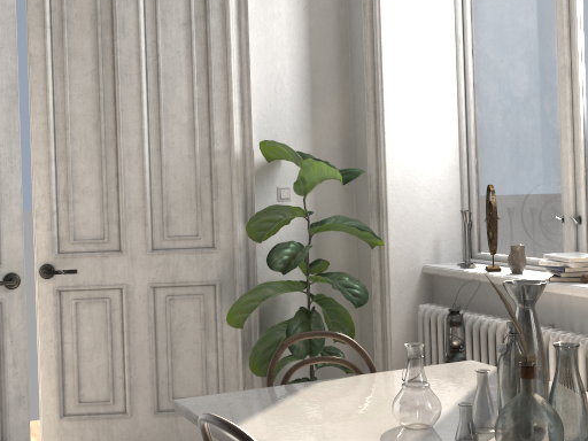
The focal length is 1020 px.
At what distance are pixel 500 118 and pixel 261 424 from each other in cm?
286

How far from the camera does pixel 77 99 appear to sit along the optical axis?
5.37 m

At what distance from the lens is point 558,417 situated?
2.32 meters

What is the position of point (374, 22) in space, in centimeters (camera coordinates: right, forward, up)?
(43, 533, 105)

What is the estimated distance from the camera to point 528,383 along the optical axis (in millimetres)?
2331

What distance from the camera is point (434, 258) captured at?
17.9 feet

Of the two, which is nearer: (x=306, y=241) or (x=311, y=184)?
(x=311, y=184)

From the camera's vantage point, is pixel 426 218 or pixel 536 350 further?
pixel 426 218

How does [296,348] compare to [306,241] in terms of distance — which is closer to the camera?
[296,348]

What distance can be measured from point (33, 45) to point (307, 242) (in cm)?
179

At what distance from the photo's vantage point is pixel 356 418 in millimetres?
2861

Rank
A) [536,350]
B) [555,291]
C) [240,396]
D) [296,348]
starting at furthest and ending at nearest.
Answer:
[296,348] > [555,291] > [240,396] > [536,350]

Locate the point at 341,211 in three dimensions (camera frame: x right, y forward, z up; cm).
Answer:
(26, 563, 5)

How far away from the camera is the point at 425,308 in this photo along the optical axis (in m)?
5.21

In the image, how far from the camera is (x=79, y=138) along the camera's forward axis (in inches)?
212

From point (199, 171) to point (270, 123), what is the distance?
1.51ft

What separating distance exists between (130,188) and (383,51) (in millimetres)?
1512

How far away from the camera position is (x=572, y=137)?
4.67 meters

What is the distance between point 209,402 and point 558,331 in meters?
1.81

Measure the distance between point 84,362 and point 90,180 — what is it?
0.96 meters

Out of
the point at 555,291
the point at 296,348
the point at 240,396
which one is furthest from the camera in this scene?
the point at 296,348

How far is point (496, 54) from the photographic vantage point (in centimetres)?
522

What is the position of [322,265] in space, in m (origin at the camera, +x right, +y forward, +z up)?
(0.15, 5.39, -0.24)
